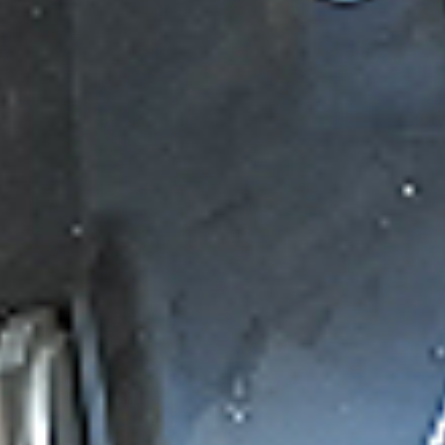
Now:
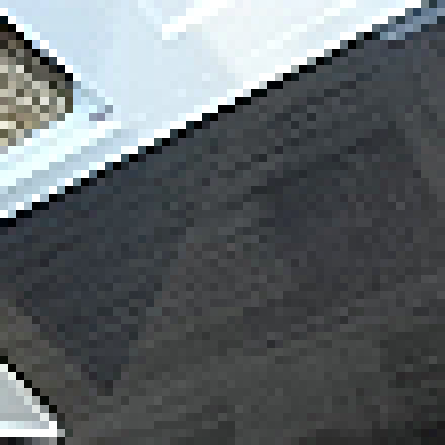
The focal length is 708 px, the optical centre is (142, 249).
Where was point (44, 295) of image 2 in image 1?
out of view
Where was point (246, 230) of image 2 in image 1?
out of view
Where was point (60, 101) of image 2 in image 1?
out of view
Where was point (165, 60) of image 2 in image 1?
out of view
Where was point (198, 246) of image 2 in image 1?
out of view
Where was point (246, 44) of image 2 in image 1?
out of view
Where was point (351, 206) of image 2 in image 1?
out of view
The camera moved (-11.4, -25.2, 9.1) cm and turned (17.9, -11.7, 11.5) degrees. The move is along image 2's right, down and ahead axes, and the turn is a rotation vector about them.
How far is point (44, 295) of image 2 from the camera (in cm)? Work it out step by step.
Match in image 1: out of view, so can't triangulate
Depth by eye ≈ 91.7 cm
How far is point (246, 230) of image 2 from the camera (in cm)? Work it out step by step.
Match in image 1: out of view, so can't triangulate
Depth by eye ≈ 80.9 cm
